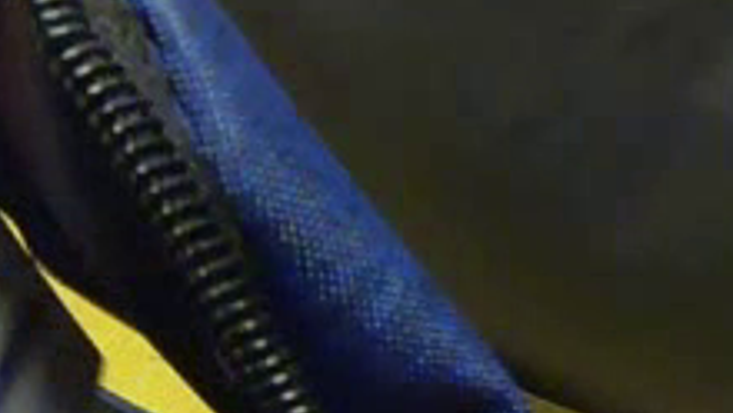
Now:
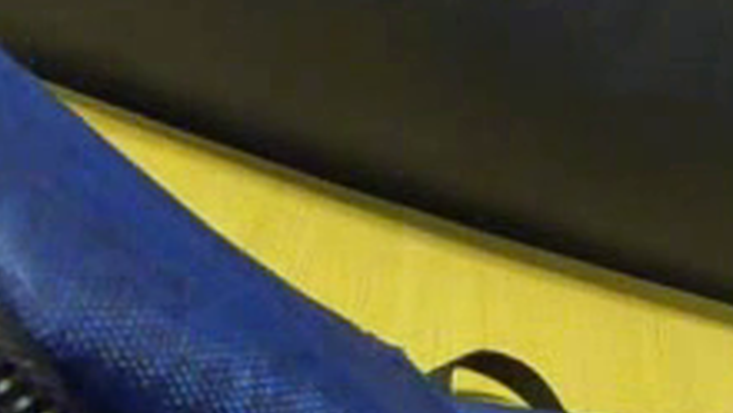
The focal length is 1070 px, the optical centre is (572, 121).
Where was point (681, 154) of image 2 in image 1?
[667, 313]
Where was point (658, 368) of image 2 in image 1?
out of view
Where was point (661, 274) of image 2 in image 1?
out of view
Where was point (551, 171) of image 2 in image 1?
[537, 318]
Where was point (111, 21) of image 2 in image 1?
hidden
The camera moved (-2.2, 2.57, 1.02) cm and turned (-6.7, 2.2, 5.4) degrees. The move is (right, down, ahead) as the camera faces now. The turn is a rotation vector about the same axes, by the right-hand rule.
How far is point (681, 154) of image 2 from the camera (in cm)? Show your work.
Same point in image 1: (667, 313)
Lens distortion: too large to triangulate
Depth by eye ≈ 57.8 cm
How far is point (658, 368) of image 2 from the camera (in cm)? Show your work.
Same point in image 1: out of view, so can't triangulate
Depth by eye ≈ 54.3 cm
